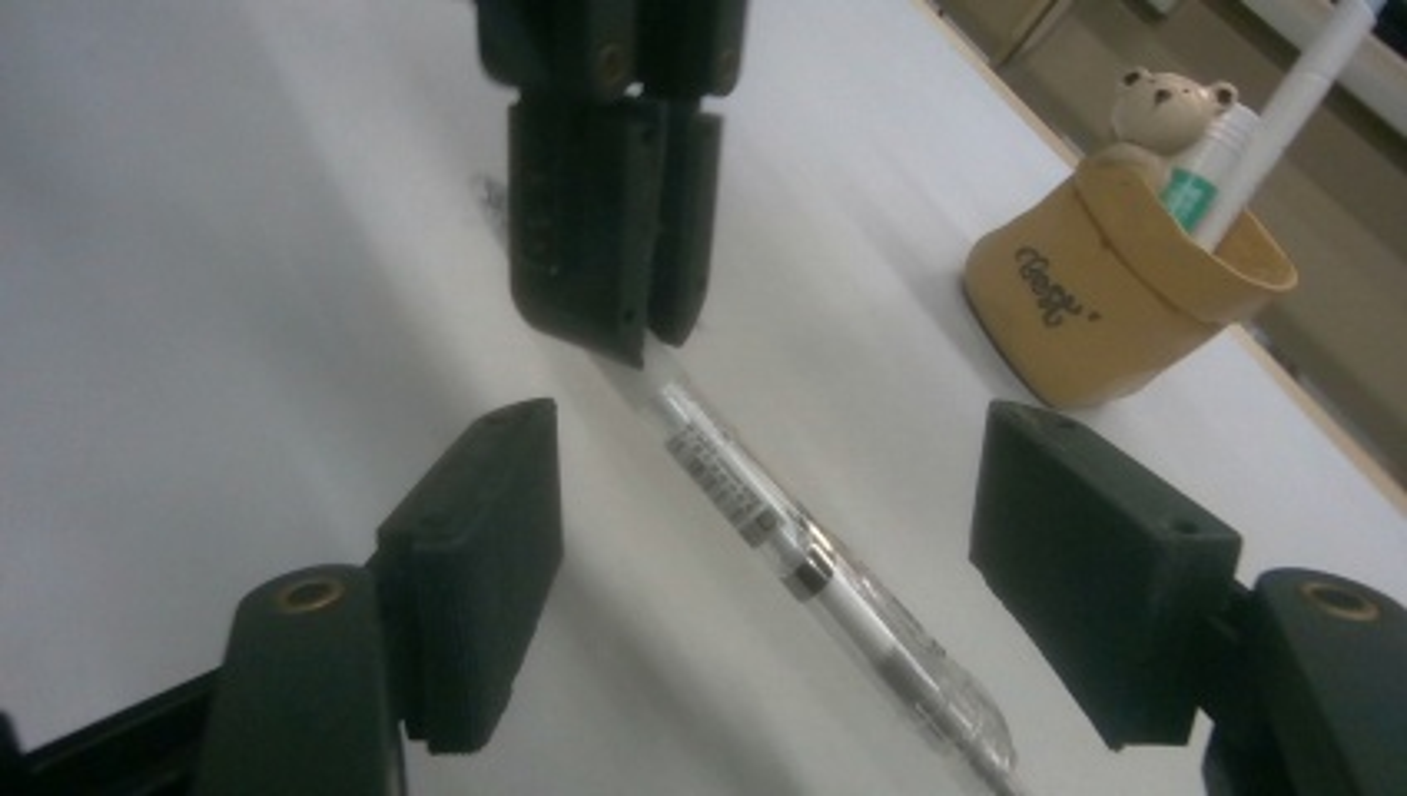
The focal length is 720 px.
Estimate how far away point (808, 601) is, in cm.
12.3
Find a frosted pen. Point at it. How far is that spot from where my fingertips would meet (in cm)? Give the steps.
Where the fingertips would meet: pixel (759, 440), depth ≈ 11.2 cm
Frosted pen: pixel (827, 578), depth ≈ 12.2 cm
Ahead = object depth - fingertip depth = 12.2 - 11.2 = 1.0 cm
Right of the fingertips ≈ 1.2 cm
Down from the fingertips ≈ 2.4 cm
Straight-line distance = √(ahead² + right² + down²) = √(1.0² + 1.2² + 2.4²) = 2.9 cm
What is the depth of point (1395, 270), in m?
1.28
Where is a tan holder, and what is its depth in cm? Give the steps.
Pixel: (1096, 290)
Opposite edges: (1063, 184), (1177, 355)
Apparent size = √((1177 - 1063)² + (355 - 184)²) = 206 px
Physical size ≈ 7.1 cm
Depth = focal length · physical size / apparent size = 720 · 7.1 / 206 = 24.8 cm
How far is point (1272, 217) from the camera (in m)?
1.38
